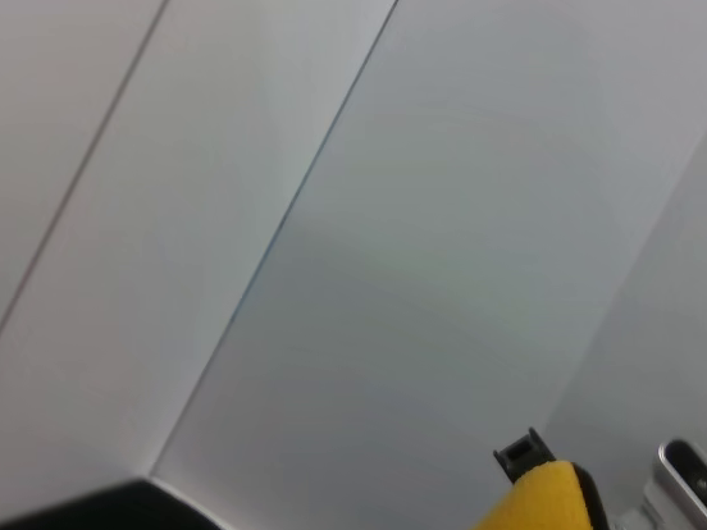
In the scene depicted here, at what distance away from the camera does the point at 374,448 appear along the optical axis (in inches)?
35.87

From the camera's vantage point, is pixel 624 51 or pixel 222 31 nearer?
pixel 222 31

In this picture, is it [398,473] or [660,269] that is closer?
[398,473]

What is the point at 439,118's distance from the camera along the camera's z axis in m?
0.910

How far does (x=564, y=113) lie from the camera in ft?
2.913

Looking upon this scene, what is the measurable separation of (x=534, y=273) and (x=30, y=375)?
0.539 metres

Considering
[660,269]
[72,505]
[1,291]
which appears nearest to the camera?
[1,291]

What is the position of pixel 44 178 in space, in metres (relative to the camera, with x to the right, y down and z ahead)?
(-0.217, -0.061, 0.553)

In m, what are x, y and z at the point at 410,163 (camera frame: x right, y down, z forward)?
(0.067, -0.119, 0.915)

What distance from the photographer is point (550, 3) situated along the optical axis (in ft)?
2.915

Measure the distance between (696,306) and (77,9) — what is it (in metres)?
1.141

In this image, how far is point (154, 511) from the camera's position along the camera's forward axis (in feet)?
2.871

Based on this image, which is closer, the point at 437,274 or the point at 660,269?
the point at 437,274

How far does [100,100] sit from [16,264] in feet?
0.435

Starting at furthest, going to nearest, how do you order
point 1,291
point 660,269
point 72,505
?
1. point 660,269
2. point 72,505
3. point 1,291

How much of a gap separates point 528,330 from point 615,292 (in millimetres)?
104

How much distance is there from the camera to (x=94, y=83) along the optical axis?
0.555 meters

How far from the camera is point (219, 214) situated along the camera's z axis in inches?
31.29

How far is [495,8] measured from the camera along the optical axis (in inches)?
35.37

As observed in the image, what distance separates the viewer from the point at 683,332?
1.330 m

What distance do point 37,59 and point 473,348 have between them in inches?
22.42

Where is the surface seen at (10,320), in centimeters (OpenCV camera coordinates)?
(-25.9, 4.2, 59.6)

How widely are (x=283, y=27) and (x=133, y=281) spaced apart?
0.274 metres
